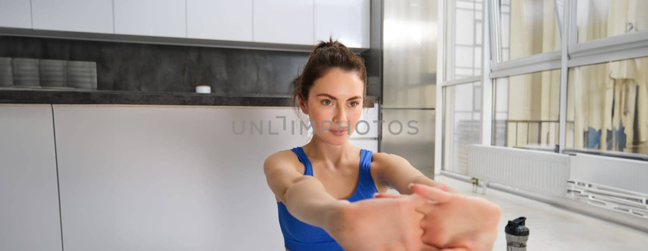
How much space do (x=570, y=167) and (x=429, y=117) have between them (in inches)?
64.7

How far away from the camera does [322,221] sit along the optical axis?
52 centimetres

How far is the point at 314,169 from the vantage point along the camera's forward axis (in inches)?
36.0

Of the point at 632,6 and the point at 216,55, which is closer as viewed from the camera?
the point at 632,6

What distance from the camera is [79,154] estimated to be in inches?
48.0

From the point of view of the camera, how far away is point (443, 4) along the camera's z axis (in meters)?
4.61

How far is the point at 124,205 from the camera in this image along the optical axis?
4.12 feet

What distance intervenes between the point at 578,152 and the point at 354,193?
3.00 meters

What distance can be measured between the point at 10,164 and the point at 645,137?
3788 mm

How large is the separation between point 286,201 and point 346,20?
2548mm

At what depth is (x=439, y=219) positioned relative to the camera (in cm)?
48

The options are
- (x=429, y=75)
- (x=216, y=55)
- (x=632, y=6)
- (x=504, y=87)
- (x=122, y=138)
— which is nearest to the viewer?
(x=122, y=138)

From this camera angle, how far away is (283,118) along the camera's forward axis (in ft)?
4.50

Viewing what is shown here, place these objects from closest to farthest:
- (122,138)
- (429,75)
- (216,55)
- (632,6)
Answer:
1. (122,138)
2. (429,75)
3. (632,6)
4. (216,55)

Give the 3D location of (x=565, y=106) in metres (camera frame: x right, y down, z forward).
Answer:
(2.22, -0.18, 3.07)

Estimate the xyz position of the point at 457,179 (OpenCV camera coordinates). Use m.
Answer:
(1.80, 0.73, 4.48)

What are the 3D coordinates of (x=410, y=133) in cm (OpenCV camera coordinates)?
(53, 5, 206)

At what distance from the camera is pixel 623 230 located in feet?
7.76

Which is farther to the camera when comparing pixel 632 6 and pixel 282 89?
pixel 282 89

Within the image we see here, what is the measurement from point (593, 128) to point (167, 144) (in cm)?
339

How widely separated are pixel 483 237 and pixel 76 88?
3463 millimetres

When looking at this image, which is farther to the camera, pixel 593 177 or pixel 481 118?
pixel 481 118

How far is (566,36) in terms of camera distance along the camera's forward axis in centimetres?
295
